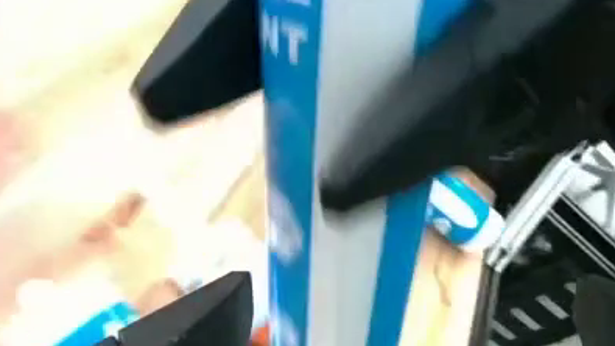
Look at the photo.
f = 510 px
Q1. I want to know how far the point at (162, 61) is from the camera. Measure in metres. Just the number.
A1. 0.110

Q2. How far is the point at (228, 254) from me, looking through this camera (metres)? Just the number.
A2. 0.280

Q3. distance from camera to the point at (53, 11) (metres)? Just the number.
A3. 0.377

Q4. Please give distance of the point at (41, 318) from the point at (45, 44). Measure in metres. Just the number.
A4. 0.201

